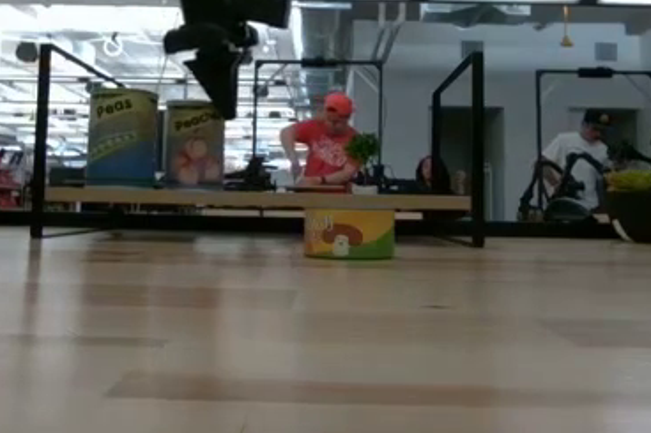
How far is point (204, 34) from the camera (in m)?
0.518
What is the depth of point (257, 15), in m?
0.580
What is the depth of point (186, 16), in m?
0.588
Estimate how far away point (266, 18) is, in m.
0.581
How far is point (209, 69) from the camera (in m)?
0.602
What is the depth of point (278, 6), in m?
0.578
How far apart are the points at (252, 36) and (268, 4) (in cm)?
8.9
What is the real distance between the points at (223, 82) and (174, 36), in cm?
9.5
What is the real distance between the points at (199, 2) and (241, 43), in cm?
12.4
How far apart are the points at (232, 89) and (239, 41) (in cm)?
10.8
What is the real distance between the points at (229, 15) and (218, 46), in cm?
7.1
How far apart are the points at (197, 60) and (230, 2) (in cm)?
6.7
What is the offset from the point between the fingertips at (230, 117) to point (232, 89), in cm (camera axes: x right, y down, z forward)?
0.4, -2.9, -1.5
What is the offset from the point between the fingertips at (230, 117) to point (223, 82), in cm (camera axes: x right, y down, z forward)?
-0.4, -3.6, -2.2
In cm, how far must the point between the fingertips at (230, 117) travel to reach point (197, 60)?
7.6
